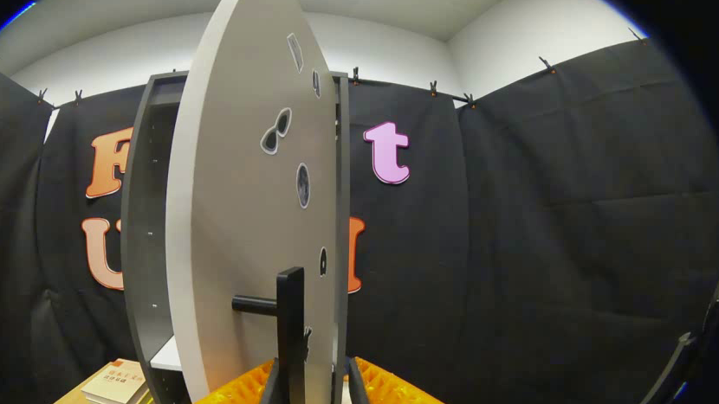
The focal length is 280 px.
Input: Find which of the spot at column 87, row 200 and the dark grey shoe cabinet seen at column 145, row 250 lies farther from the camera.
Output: The spot at column 87, row 200
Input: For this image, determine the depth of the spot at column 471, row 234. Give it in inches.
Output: 46.2 inches
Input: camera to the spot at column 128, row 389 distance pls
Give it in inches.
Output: 14.4 inches
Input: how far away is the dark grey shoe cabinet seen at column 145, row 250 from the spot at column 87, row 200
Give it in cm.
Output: 72.2 centimetres
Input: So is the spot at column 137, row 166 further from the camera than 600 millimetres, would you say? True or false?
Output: False
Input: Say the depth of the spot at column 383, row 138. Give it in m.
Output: 1.159 metres
